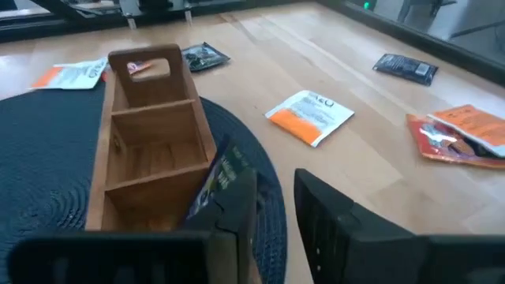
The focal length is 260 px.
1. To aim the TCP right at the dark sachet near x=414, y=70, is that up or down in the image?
up
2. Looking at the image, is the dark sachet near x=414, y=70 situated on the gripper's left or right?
right
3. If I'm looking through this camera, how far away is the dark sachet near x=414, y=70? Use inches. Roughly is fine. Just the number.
14
